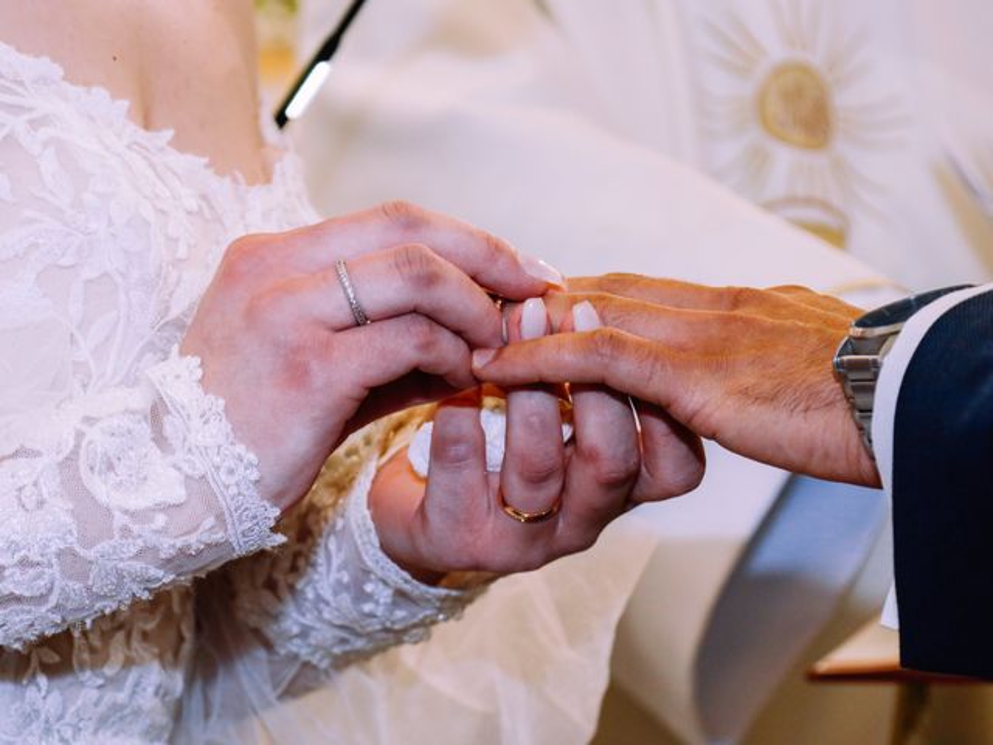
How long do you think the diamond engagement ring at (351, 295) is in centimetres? Around 2.4 cm.
